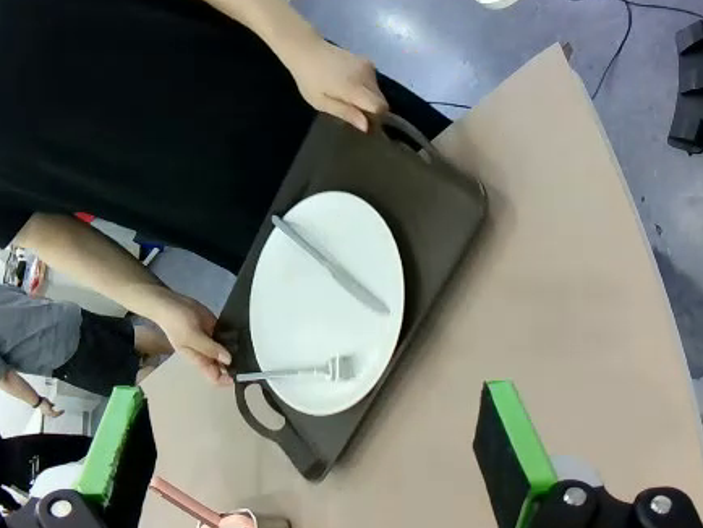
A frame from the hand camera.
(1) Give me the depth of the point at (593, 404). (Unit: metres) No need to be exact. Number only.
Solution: 0.42
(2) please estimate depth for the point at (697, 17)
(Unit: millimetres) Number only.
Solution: 1258
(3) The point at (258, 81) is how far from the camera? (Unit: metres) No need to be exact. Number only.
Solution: 0.73
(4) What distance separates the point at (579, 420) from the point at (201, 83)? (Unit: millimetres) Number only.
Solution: 565
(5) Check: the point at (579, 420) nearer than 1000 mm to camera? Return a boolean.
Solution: true
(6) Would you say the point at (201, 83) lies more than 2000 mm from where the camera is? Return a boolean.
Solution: false
